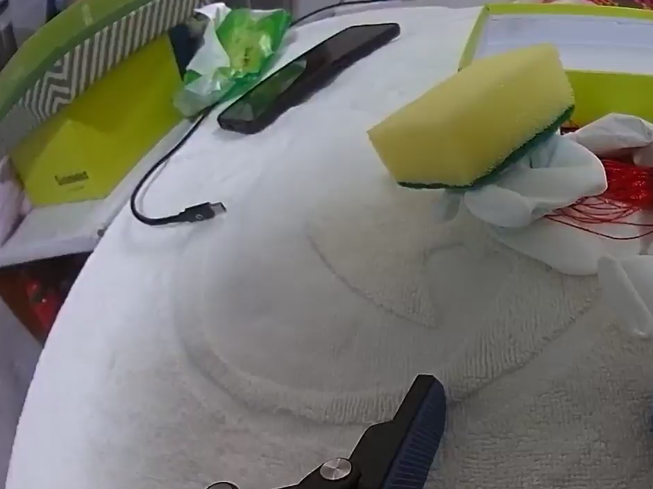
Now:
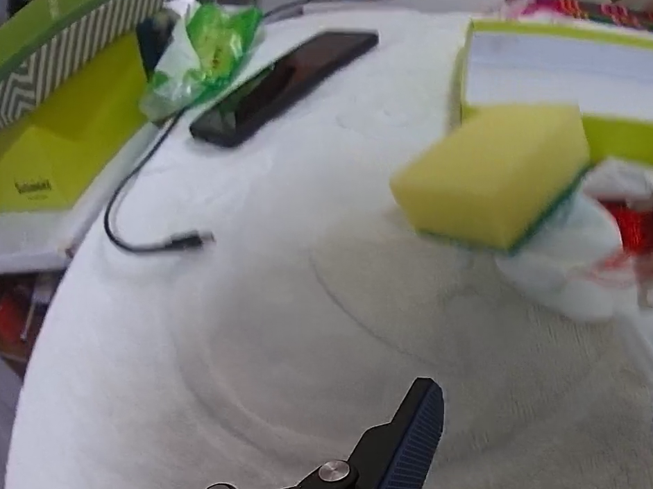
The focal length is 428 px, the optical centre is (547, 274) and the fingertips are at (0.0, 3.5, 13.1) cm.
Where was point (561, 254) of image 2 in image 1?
[531, 191]
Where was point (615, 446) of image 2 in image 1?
[595, 410]
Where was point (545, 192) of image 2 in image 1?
[517, 130]
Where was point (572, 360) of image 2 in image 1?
[553, 313]
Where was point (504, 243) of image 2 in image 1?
[466, 180]
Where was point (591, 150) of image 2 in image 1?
[576, 94]
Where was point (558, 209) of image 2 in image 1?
[539, 151]
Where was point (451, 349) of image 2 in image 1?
[425, 301]
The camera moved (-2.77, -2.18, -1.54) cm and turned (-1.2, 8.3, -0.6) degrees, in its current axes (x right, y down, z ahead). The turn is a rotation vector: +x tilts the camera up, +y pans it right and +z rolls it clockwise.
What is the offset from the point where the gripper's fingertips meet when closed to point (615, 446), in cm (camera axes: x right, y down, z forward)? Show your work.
Match in image 1: (595, 410)
Lens distortion: small
Without the rotation = (595, 410) rotated by (1.2, -8.3, 0.6) degrees = (531, 400)
Shift in x = 531 - 615 = -84 px
Pixels from centre = 531 - 547 = -16 px
Depth = (focal length × move right - pixels from centre × move ahead) / shift = (428 × (-2.77) - (-16) × (-1.54)) / (-84) = (-1185.56 - 24.64) / (-84) = -1210.2 / (-84) = 14.4 cm
Right of the camera ≈ 2.5 cm
Down from the camera ≈ 6.2 cm
Offset = (right, down, depth) - fingertips = (2.5, 6.2, 14.4) - (0.0, 3.5, 13.1) = (2.5, 2.7, 1.3) cm
Would the fingertips close on that exact spot? no
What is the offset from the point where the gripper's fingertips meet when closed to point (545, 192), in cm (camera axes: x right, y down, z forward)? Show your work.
Match in image 1: (517, 130)
Lens distortion: small
Without the rotation = (517, 130) rotated by (1.2, -8.3, 0.6) degrees = (455, 116)
Shift in x = 455 - 545 = -90 px
Pixels from centre = 455 - 547 = -92 px
Depth = (focal length × move right - pixels from centre × move ahead) / shift = (428 × (-2.77) - (-92) × (-1.54)) / (-90) = (-1185.56 - 141.68) / (-90) = -1327.24 / (-90) = 14.7 cm
Right of the camera = (x - centre x) × depth / focal length = (545 - 547) × 14.7 / 428 = -0.1 cm
Down from the camera = (y - centre y) × depth / focal length = (192 - 274) × 14.7 / 428 = -2.8 cm
Offset = (right, down, depth) - fingertips = (-0.1, -2.8, 14.7) - (0.0, 3.5, 13.1) = (-0.1, -6.3, 1.6) cm
Would the fingertips close on that exact spot? no
